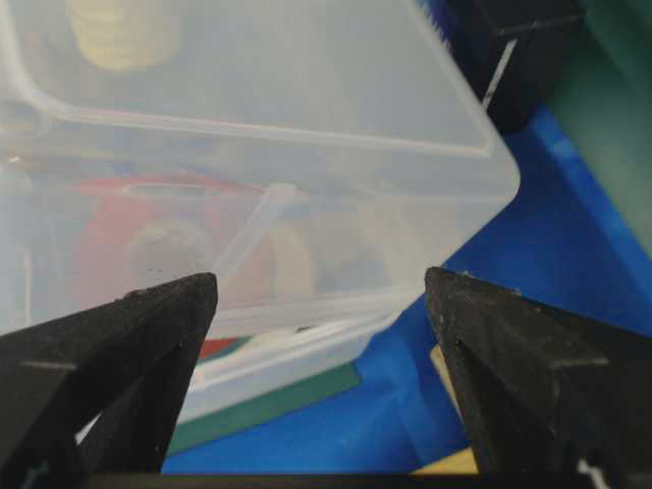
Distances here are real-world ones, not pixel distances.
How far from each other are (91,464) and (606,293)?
316 mm

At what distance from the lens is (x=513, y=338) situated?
101mm

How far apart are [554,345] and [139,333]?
0.215ft

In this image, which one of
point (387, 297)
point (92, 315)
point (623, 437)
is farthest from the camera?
point (387, 297)

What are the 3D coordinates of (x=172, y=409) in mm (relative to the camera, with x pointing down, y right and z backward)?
(31, -29, -130)

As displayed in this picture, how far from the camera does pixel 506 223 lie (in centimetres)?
39.4

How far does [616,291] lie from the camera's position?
0.36 metres

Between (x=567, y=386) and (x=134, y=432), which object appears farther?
(x=134, y=432)

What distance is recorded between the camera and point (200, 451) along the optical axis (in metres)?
0.32

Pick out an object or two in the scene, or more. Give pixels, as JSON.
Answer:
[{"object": "lid", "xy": [256, 92]}]

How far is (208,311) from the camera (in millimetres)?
157

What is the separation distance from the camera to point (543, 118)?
0.44 m

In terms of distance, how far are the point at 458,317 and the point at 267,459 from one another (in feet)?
0.69

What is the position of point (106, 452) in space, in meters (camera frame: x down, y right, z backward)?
(0.035, -0.038, -0.117)

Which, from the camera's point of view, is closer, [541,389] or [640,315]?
[541,389]

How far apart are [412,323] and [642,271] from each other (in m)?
0.14

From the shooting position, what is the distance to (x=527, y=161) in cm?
42.0

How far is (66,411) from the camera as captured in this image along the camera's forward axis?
8.6 centimetres
